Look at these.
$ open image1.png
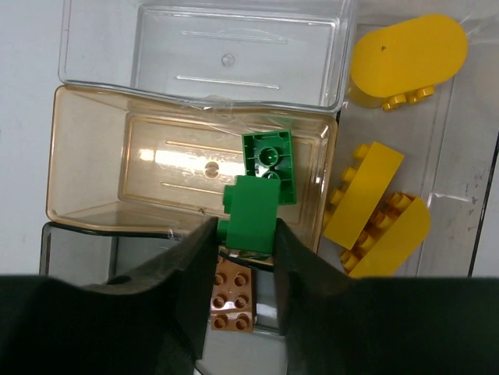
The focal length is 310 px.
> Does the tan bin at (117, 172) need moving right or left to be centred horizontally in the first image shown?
right
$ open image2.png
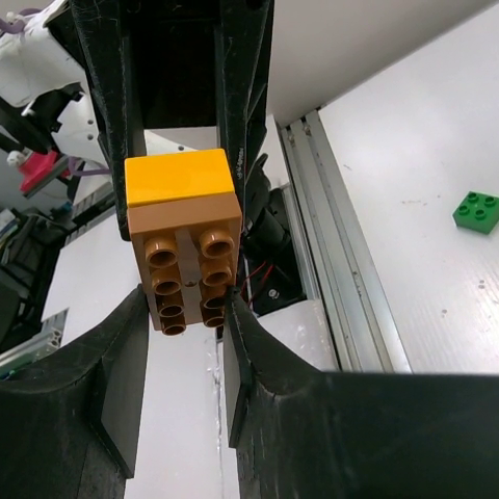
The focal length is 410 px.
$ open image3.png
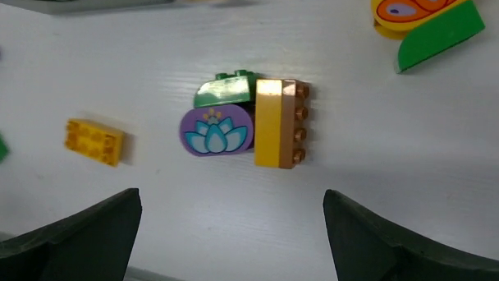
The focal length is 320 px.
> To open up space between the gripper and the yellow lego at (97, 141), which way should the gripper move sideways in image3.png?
right
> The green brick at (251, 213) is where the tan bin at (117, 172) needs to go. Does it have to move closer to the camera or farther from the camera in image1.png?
closer
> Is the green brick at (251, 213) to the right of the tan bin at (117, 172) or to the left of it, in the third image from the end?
right
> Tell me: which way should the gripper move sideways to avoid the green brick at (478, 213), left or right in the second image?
left
